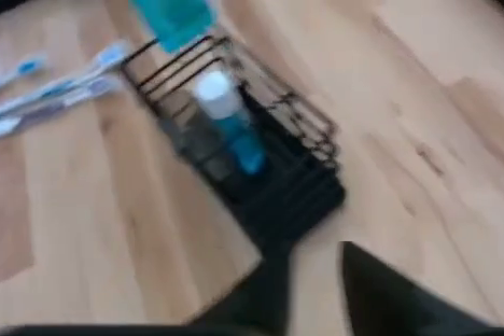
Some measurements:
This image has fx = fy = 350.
Q: Please identify which of the small blue bottle at pixel (x=217, y=96) and the white-and-blue toothbrush at pixel (x=109, y=58) is nearest the camera.
A: small blue bottle
Q: For a 1 centimeter opening, is the small blue bottle at pixel (x=217, y=96) narrow enough?
A: No
Q: Taking depth into account, what's the distance between the white-and-blue toothbrush at pixel (x=109, y=58) and the small blue bottle at pixel (x=217, y=96)? (in centimeters)
A: 26.1
